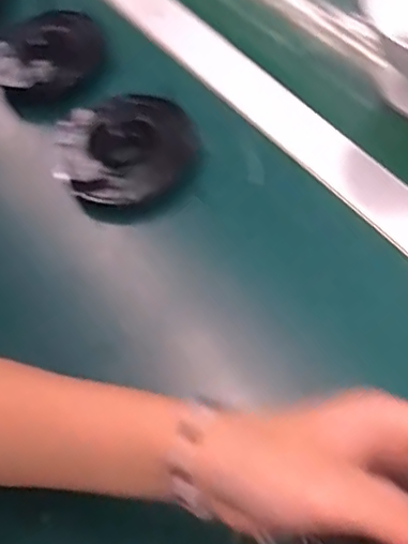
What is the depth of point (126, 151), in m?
0.453
